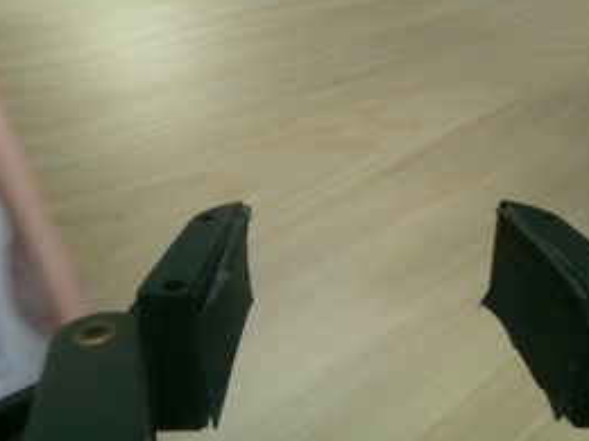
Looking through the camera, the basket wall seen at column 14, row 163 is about 14.9 cm away.
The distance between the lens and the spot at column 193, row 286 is 7.1 cm.
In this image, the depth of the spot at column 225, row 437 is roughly 17.9 cm.
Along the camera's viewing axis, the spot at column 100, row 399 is 5.5 cm out.
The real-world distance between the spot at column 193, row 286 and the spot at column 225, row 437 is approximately 12.9 cm.
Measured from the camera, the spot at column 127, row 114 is 26.2 cm away.
